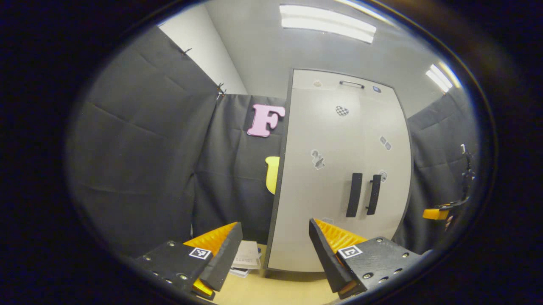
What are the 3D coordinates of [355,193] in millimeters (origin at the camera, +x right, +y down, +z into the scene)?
(239, 127, 317)

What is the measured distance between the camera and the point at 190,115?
799 mm

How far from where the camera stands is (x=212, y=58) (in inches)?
44.65

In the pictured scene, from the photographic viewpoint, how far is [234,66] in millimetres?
1789

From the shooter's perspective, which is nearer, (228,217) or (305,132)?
(305,132)

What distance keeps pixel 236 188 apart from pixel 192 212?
39.4 cm

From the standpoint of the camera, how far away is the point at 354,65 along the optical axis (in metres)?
1.397

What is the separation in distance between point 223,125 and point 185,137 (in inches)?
13.45

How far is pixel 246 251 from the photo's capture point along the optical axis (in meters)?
0.554

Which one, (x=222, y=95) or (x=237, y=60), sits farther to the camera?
(x=237, y=60)

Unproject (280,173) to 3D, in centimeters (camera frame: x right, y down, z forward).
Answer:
(2.6, 6.4, 40.6)

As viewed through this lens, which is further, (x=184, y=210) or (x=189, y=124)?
(x=189, y=124)

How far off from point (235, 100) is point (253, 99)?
0.167 meters

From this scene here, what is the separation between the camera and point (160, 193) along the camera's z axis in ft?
1.783

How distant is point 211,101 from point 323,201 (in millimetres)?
1173

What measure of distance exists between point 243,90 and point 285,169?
243.4 centimetres

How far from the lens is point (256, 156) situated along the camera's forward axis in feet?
3.210

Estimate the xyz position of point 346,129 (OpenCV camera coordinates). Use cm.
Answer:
(24.8, -9.3, 39.5)

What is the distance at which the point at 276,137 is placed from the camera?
1.030 metres

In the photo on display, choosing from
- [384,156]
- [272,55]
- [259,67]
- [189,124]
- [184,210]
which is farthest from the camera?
[259,67]

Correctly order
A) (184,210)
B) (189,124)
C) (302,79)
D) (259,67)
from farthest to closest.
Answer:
(259,67) > (189,124) > (184,210) > (302,79)

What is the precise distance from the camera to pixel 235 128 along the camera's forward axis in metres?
1.030

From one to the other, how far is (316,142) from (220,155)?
0.736 metres
